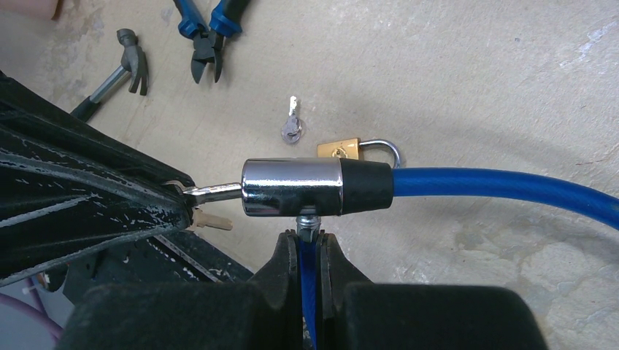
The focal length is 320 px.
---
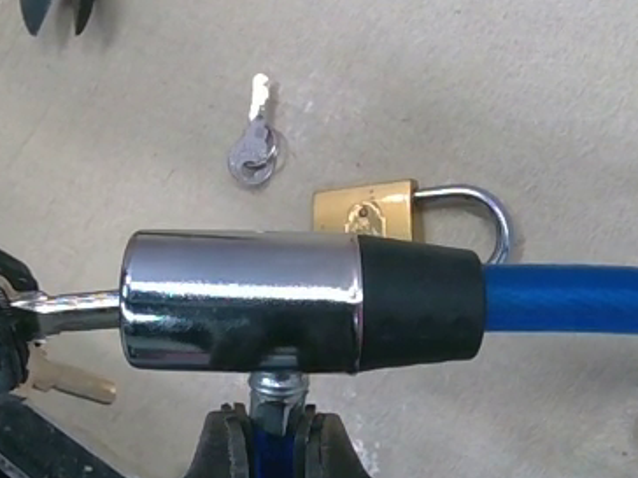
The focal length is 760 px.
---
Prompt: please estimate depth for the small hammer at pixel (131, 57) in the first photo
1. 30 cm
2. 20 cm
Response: 1

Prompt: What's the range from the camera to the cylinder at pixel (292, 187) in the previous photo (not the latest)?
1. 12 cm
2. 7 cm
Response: 1

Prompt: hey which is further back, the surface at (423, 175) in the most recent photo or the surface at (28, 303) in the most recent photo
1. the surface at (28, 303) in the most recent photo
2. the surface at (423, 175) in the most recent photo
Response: 2

